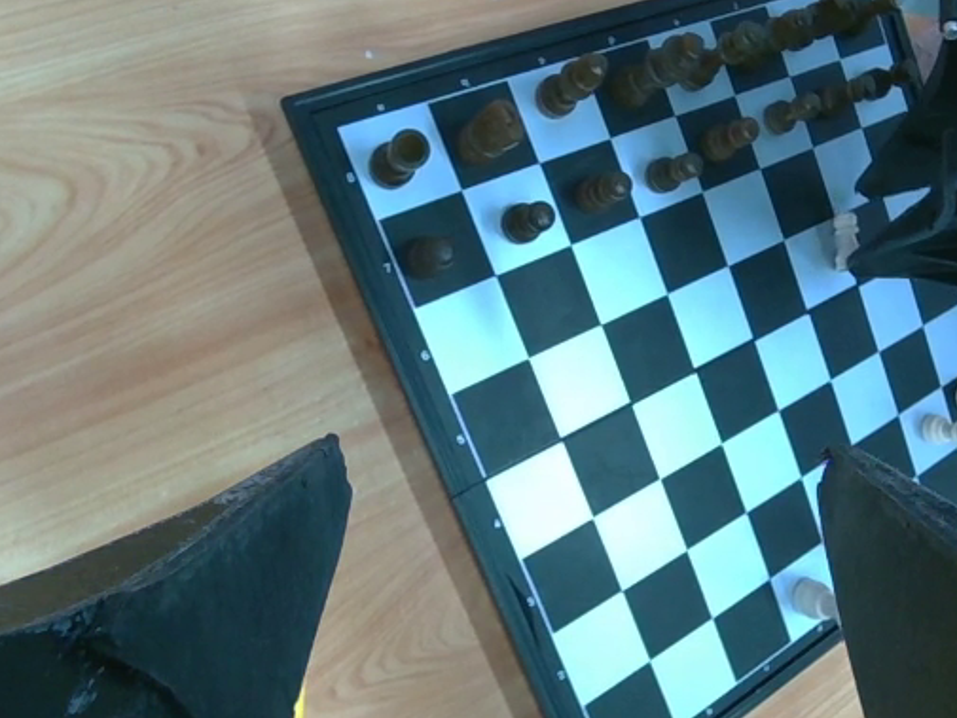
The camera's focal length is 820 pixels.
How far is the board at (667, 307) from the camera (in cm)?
37.1
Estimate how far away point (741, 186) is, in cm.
37.9
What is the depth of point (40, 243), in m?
0.273
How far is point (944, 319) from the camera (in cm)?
44.0
